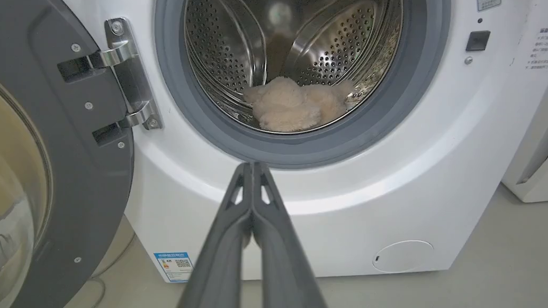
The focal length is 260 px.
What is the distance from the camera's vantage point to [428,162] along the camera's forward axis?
389mm

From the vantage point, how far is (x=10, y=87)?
0.670 ft

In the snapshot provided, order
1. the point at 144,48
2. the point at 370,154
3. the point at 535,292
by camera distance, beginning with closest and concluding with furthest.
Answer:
the point at 144,48
the point at 370,154
the point at 535,292

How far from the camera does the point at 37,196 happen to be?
0.226 meters

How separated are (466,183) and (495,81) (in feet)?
0.527

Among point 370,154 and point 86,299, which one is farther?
point 86,299

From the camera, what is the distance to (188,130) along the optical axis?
1.199 feet

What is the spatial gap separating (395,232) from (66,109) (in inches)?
20.26

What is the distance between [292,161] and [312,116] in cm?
14.8

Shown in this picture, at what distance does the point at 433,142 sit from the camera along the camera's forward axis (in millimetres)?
385

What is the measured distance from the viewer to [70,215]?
275 mm

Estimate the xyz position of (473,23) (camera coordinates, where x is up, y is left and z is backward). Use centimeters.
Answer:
(14.7, -22.4, -29.9)

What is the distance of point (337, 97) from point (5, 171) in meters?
0.532

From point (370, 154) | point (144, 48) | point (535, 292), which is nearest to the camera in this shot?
point (144, 48)

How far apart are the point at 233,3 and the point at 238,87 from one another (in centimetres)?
18.6

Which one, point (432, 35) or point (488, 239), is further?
point (488, 239)

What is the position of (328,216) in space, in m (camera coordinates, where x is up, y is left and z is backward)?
(-0.104, -0.089, -0.441)

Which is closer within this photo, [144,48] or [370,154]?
[144,48]

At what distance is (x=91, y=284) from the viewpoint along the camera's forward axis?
59.2 centimetres

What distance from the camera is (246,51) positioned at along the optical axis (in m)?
0.638

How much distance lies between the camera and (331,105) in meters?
0.553

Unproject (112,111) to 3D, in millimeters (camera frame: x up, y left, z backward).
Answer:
(47, 180, -278)

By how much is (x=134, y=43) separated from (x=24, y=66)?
0.112 m
